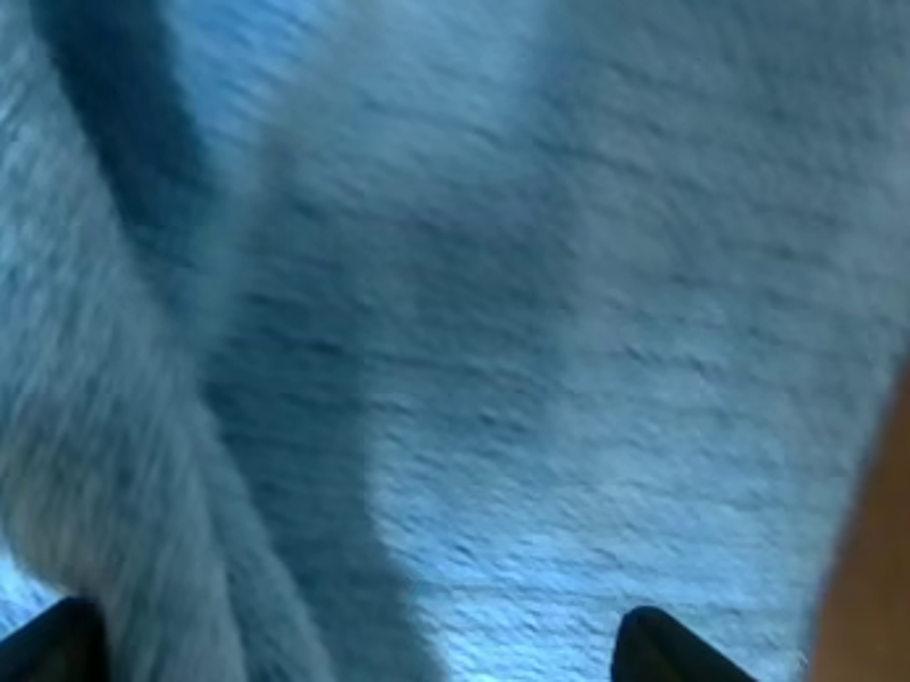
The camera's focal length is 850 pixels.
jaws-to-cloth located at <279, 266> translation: Left: 12 millimetres / up: 31 millimetres / forward: 50 millimetres
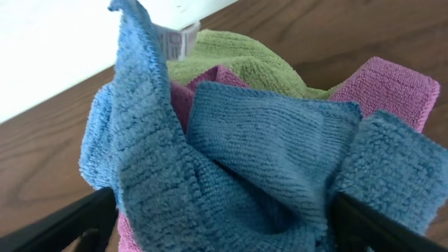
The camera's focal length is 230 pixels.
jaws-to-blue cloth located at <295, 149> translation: Right: 29 millimetres / up: 25 millimetres / forward: 7 millimetres
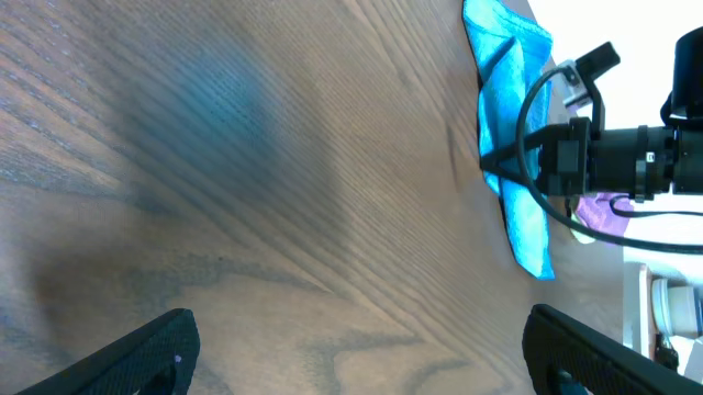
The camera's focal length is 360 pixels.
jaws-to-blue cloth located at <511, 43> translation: Right: 167 millimetres / up: 55 millimetres / forward: 341 millimetres
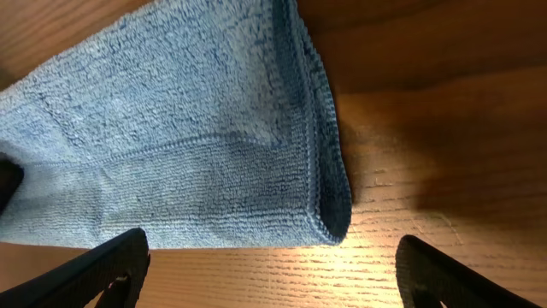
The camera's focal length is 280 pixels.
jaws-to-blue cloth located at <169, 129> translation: Left: 50 millimetres / up: 25 millimetres / forward: 55 millimetres
